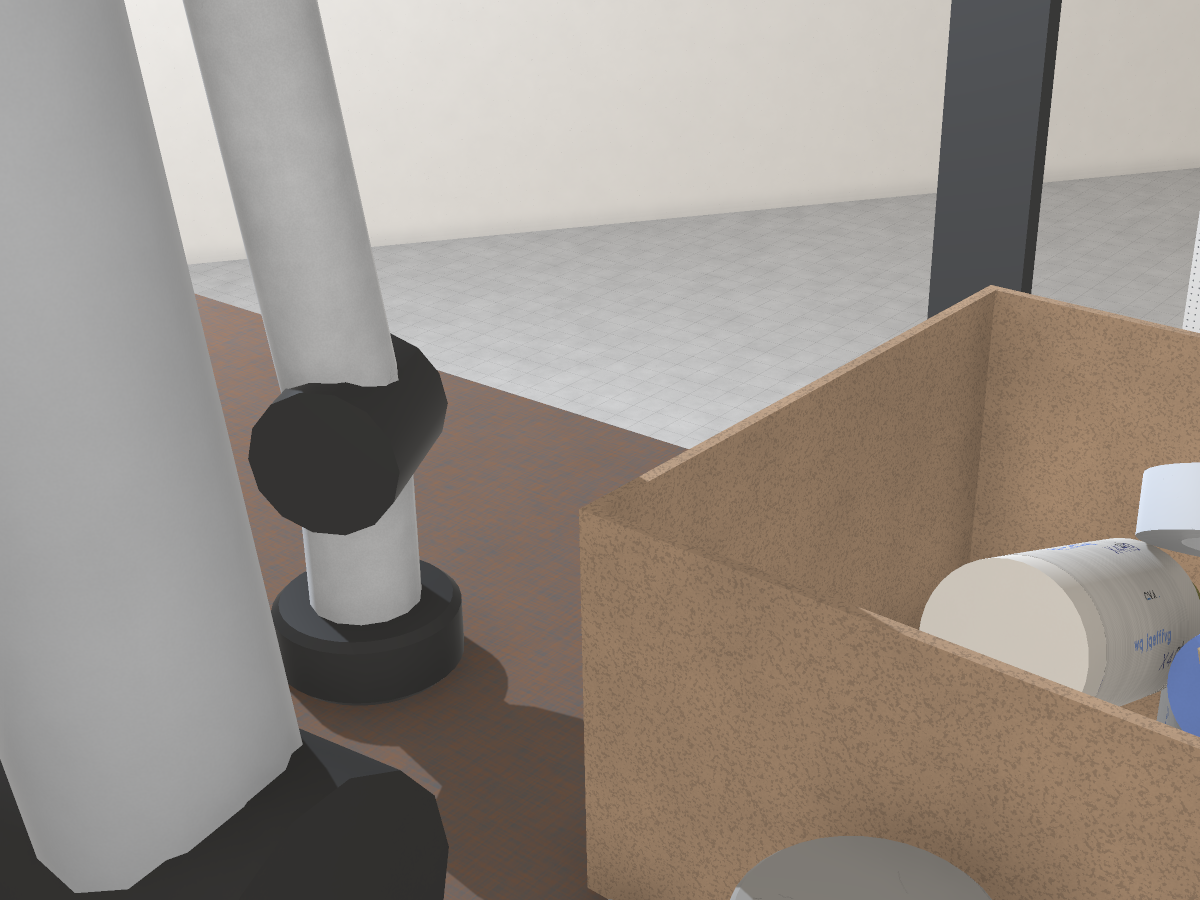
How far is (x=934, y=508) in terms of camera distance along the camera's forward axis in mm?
786

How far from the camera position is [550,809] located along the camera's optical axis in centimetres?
69.3

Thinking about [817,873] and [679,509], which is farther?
[679,509]

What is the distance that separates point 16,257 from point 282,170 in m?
0.351

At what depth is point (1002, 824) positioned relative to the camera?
0.496 meters

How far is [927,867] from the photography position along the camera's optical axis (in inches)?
19.40

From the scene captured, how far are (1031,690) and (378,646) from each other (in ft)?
1.183

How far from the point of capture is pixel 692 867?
0.600m

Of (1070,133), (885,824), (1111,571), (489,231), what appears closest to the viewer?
(885,824)

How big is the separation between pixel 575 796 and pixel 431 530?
259 millimetres

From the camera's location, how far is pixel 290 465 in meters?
0.720

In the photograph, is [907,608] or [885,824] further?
[907,608]

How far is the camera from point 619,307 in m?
3.098

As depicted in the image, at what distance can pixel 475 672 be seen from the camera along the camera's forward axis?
78.9 centimetres

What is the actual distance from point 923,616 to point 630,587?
104 millimetres

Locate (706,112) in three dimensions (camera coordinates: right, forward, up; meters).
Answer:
(0.231, 3.525, 0.733)

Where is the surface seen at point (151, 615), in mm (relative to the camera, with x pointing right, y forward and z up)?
(-106, 384, -39)
